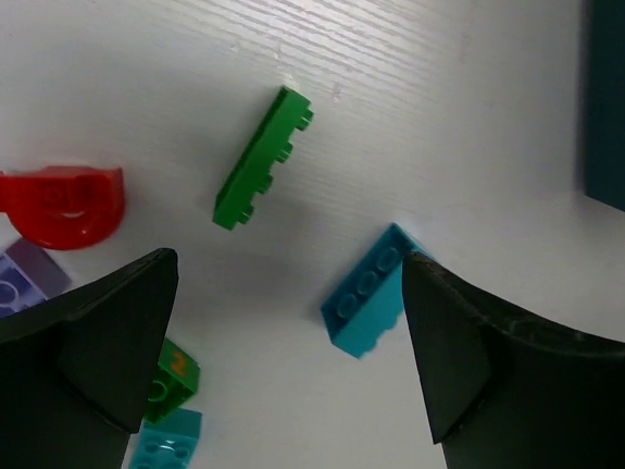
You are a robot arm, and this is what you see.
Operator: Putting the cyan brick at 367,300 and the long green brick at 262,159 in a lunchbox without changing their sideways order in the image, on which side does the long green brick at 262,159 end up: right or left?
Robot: left
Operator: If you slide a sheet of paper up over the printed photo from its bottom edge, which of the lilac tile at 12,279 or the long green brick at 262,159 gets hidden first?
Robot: the lilac tile
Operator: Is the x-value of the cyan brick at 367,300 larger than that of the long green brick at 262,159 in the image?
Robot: yes
